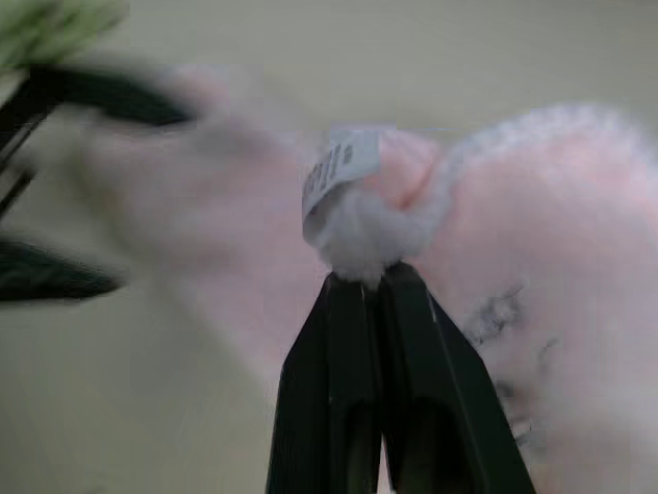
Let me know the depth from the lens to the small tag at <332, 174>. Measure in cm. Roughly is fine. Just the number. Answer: 9
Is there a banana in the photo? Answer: No, there isn't.
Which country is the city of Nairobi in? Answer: Nairobi is in Kenya.
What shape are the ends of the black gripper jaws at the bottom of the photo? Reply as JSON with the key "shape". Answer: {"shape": "tapered"}
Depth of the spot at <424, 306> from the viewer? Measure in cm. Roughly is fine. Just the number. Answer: 7
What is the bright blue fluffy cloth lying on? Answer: The fluffy cloth is pink, not bright blue, and it lies on a plain pale surface.
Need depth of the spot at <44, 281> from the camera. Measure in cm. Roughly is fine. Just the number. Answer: 12
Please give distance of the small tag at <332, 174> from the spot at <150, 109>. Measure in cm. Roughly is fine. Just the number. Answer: 12
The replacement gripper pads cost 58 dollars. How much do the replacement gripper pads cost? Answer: The replacement gripper pads cost 58 dollars.
